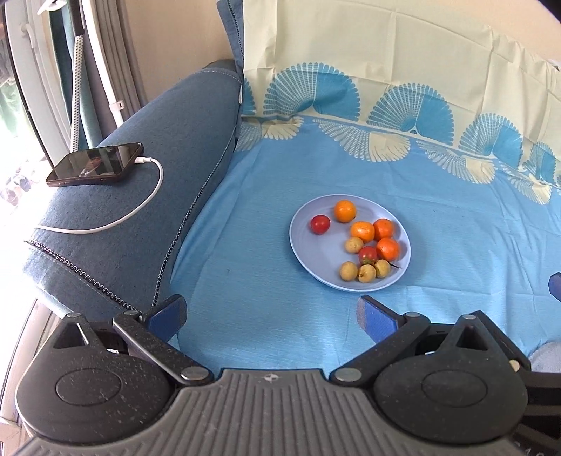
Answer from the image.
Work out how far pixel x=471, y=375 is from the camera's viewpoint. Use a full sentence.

In this image, the depth of pixel x=471, y=375 is roughly 0.05 meters.

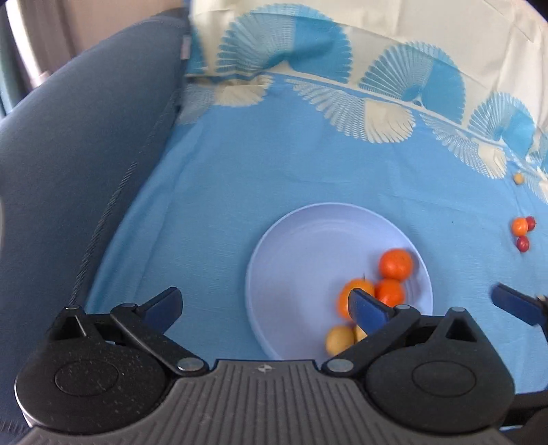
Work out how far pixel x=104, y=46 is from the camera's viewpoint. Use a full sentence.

In this image, the depth of pixel x=104, y=46 is roughly 0.25 meters.

